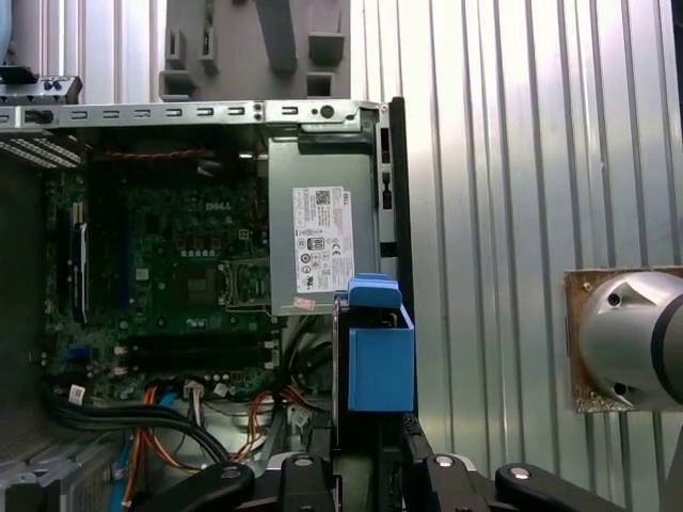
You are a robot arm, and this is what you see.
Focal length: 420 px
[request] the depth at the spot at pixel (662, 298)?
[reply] 39.8 centimetres.
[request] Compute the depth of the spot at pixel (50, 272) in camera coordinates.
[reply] 43.6 centimetres.
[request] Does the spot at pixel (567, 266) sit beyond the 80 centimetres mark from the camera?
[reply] No.
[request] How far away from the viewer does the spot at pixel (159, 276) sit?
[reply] 44.1 centimetres.
